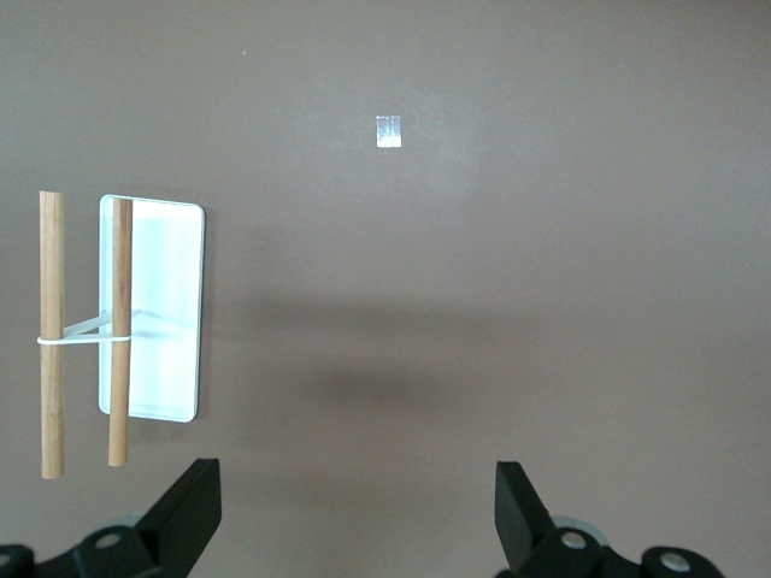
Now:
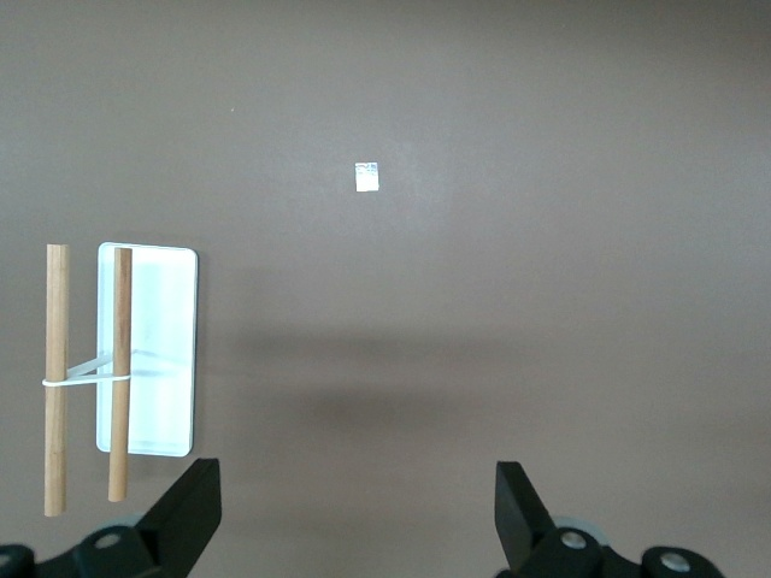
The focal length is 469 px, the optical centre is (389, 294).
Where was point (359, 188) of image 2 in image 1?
[380, 144]
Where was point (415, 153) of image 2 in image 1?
[441, 107]
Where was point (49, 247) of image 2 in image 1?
[42, 194]
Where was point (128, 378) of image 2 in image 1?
[128, 339]
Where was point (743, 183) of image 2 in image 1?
out of view
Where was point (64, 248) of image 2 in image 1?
[58, 196]
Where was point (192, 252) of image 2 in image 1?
[198, 208]
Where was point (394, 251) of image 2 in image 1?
[415, 214]
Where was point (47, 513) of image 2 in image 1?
[45, 475]
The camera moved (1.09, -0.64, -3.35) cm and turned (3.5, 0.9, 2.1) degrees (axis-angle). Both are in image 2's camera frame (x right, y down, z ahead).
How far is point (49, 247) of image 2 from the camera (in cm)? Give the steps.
In image 1: (42, 194)
Lens distortion: small
With the camera's turn undone = (42, 194) rotated by (-3.5, -0.9, -2.1) degrees = (31, 235)
Shift in x = 31 - 49 = -18 px
Pixels from centre = 31 - 389 = -358 px
Depth = (focal length * move right - pixels from centre * move ahead) / shift = (469 * 1.09 - (-358) * (-3.35)) / (-18) = (511.21 - 1199.3) / (-18) = -688.09 / (-18) = 38.2 cm
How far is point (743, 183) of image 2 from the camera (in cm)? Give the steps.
In image 1: out of view, so can't triangulate
Depth by eye ≈ 53.0 cm
